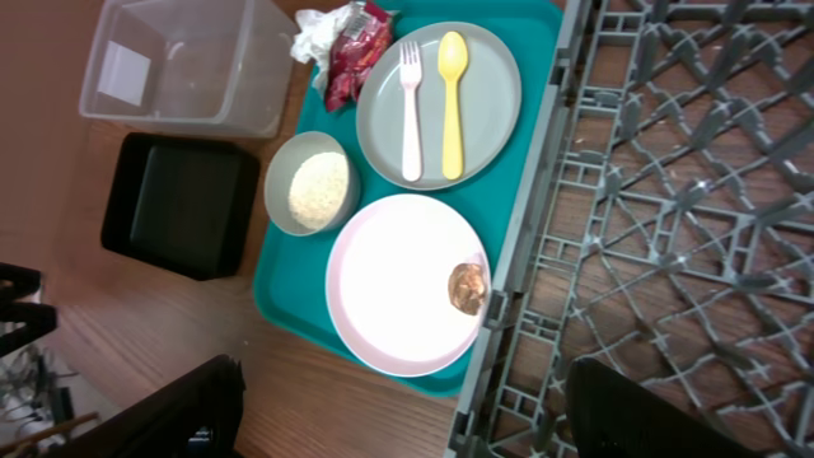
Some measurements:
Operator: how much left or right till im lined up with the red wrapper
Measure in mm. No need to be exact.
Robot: 47 mm left
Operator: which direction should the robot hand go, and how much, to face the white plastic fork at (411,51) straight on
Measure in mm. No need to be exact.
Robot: 6 mm right, 59 mm up
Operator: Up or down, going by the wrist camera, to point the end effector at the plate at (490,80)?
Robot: Up
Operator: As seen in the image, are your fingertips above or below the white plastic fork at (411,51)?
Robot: Below
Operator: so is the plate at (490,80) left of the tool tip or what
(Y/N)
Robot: N
